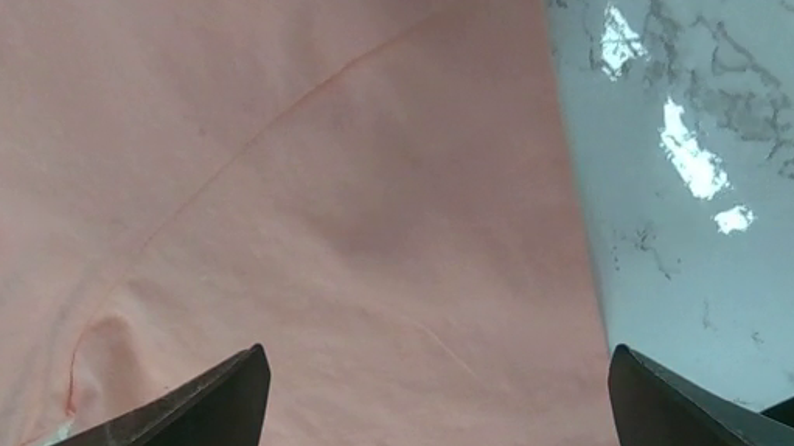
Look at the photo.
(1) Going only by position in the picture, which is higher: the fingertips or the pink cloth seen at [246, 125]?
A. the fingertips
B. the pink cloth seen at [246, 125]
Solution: B. the pink cloth seen at [246, 125]
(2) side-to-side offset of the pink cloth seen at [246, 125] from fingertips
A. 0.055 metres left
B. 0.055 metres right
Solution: A. 0.055 metres left
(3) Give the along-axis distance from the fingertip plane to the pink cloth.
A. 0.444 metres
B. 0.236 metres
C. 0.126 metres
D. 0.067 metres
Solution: D. 0.067 metres
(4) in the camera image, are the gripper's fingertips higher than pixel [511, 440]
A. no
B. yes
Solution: B. yes
